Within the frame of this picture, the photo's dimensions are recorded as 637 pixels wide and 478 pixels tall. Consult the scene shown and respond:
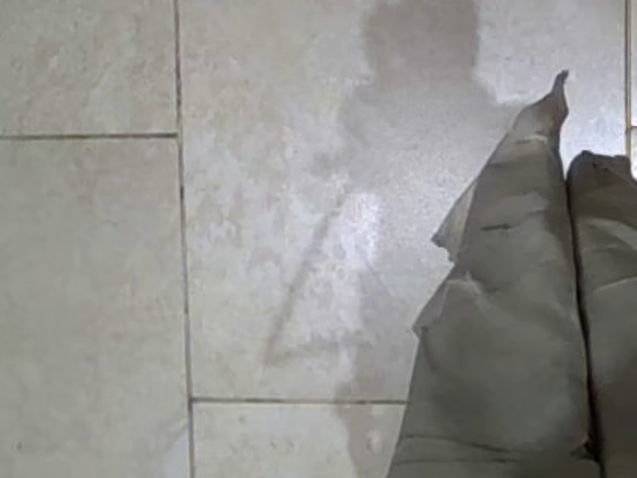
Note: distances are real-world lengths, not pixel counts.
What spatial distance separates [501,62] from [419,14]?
7.5 centimetres

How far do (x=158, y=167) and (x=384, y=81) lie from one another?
0.21m

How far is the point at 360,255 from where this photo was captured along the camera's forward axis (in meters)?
0.82

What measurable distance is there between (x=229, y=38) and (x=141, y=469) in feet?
1.26

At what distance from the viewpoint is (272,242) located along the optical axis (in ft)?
2.74

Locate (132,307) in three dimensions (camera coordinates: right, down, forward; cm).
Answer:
(-15.6, 5.8, 88.2)

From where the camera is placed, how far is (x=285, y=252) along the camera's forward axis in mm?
834

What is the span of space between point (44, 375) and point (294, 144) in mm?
311

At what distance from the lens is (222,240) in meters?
0.85

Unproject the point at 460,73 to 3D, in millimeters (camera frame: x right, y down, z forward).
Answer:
(112, -130, 765)

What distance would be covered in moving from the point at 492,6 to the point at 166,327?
38.7 centimetres

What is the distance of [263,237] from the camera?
83.8cm

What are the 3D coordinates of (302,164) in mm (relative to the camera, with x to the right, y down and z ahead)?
(-11, -61, 817)

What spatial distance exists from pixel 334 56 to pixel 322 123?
0.06 metres

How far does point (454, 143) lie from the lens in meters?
0.78

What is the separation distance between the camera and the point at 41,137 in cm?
88.0

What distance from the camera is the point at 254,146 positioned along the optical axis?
0.83 meters

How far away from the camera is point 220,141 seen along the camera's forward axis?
83.5cm
